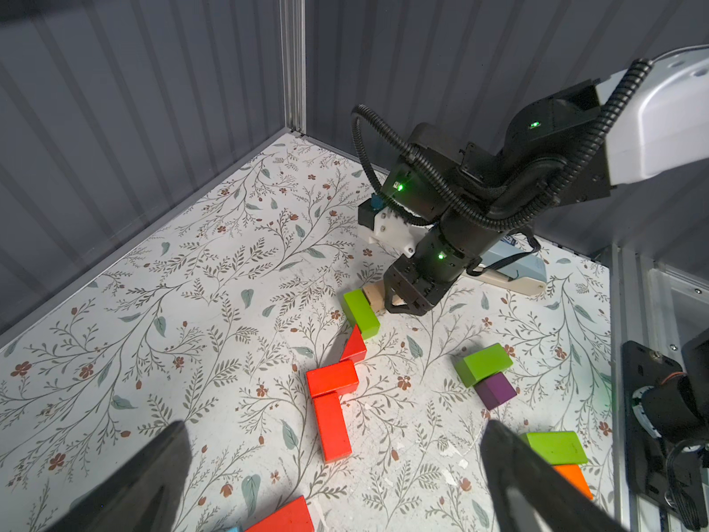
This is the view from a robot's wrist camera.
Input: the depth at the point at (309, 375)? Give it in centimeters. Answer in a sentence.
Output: I'd say 35.2 cm.
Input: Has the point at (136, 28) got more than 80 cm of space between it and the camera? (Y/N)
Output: N
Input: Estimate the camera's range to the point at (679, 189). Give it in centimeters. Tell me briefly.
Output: Roughly 50.6 cm.
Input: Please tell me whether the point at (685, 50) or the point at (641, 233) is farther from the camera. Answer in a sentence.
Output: The point at (641, 233), it's more distant.
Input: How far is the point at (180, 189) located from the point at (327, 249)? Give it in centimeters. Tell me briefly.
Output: 30.5 cm
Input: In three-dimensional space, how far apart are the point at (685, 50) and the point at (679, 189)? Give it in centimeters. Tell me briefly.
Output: 41.8 cm or so.
